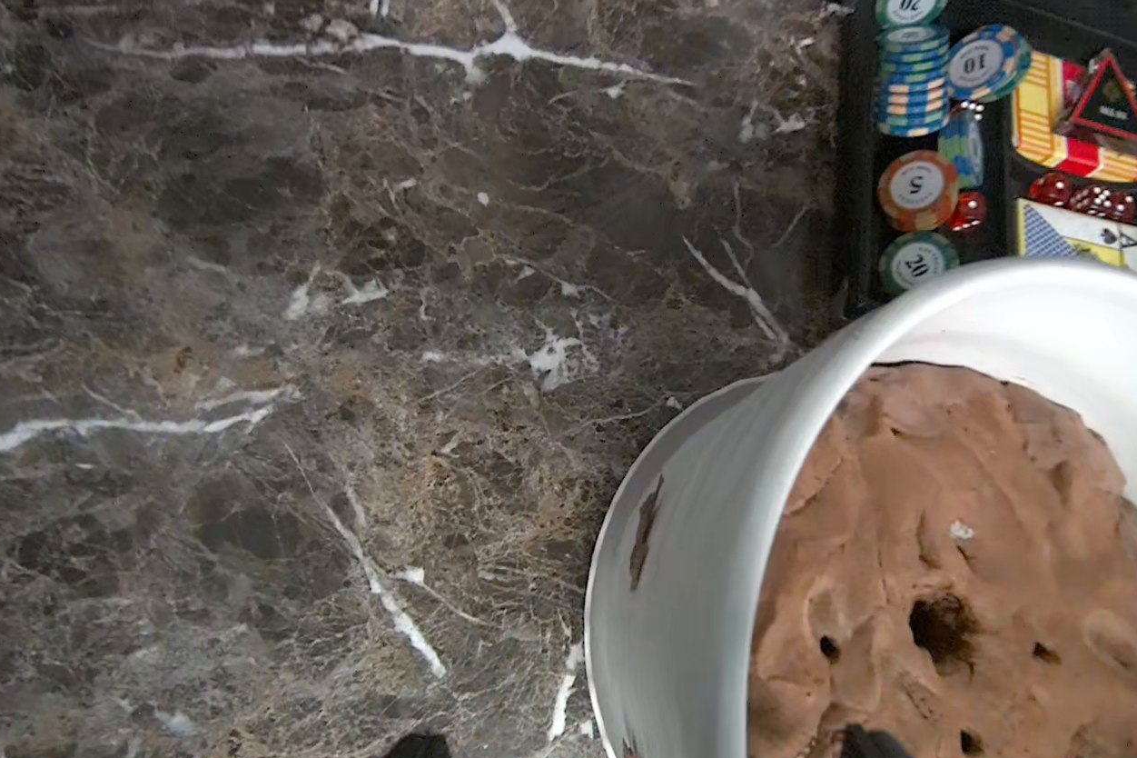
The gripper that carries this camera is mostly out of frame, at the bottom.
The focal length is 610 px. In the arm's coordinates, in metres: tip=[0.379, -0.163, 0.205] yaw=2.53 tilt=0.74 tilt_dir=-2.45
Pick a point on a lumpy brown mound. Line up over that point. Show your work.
Lumpy brown mound: pixel (970, 612)
Where the gripper would land: (546, 634)
Error right in the image ~ 0.120 m
Error up in the image ~ 0.013 m
Image right, in the arm's axes = (cos(yaw), sin(yaw)) = (cos(2.53), sin(2.53)) = (-0.819, 0.574)
Image up, in the arm's axes = (-sin(yaw), cos(yaw)) = (-0.574, -0.819)
Move = error right * image right + error up * image up = 0.120 * (-0.819, 0.574) + 0.013 * (-0.574, -0.819) = (-0.106, 0.058) m
New position = tip + move = (0.379, -0.163) + (-0.106, 0.058) = (0.273, -0.105) m
Distance to move = sqrt((-0.106)**2 + 0.058**2) = 0.121 m
Lined up before moving (within 0.02 m)? 0.121 >= 0.02, so no
